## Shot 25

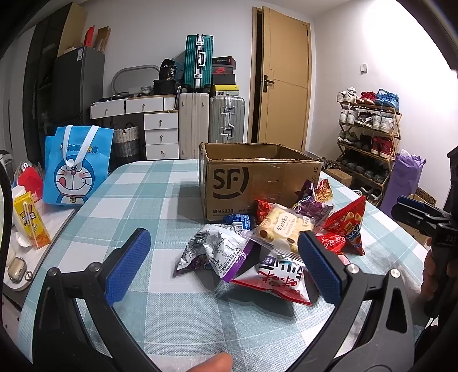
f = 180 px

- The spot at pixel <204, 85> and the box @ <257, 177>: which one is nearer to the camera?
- The box @ <257, 177>.
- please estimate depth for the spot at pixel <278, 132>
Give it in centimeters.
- 231.4 centimetres.
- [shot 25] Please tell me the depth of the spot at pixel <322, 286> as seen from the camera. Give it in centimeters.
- 6.4 centimetres.
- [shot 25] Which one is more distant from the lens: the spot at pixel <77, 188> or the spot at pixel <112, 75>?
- The spot at pixel <112, 75>.
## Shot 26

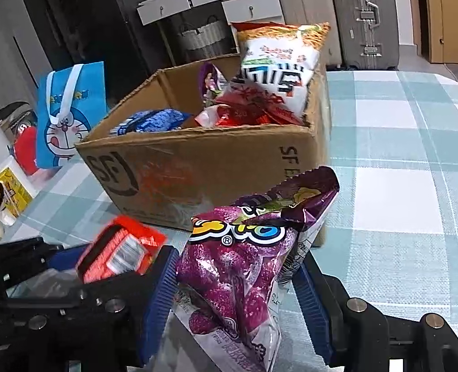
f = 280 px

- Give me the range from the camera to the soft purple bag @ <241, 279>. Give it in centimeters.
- 9.1 centimetres.
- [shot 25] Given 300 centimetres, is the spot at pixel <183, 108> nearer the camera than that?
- Yes.
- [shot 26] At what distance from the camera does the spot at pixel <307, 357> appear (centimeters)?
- 13.0 centimetres.
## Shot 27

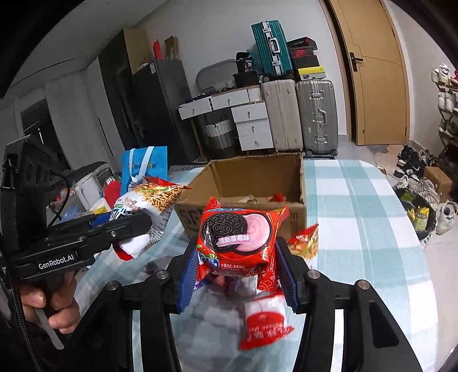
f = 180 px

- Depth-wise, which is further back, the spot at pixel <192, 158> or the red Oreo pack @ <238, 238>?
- The spot at pixel <192, 158>.
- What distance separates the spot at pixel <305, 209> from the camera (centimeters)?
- 18.2 centimetres.
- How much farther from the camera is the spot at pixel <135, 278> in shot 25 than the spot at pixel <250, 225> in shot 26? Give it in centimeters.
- 7.2 centimetres.
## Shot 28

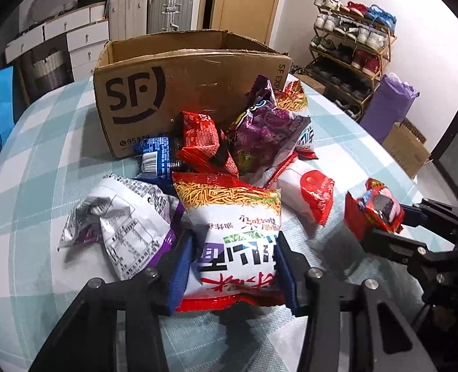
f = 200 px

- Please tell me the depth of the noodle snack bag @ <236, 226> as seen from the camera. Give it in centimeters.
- 10.3 centimetres.
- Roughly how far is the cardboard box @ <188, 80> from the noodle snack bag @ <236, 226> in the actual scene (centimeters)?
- 14.7 centimetres.
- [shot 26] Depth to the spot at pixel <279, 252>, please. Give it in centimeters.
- 9.3 centimetres.
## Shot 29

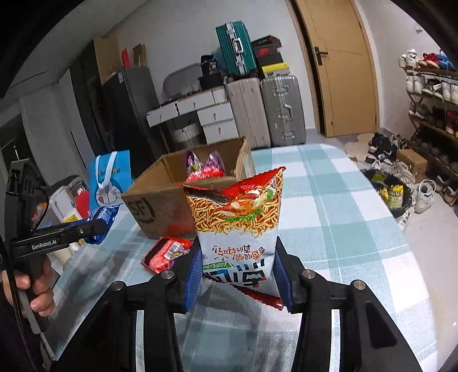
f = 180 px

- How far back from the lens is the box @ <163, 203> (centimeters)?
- 22.1 centimetres.
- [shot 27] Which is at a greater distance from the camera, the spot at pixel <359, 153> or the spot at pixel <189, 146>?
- The spot at pixel <189, 146>.
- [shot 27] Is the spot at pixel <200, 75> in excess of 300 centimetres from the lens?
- No.
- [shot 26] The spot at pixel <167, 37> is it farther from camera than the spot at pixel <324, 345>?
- Yes.
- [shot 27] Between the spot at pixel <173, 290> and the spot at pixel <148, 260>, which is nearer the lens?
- The spot at pixel <173, 290>.
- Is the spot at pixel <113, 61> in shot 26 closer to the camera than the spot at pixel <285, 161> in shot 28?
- No.
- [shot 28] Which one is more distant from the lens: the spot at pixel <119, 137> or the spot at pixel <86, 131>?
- The spot at pixel <86, 131>.
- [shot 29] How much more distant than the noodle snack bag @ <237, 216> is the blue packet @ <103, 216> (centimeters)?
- 9.5 centimetres.
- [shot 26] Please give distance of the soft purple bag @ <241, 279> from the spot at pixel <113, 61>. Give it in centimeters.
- 222.8 centimetres.
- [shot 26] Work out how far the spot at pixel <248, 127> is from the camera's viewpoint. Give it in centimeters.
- 13.6 centimetres.
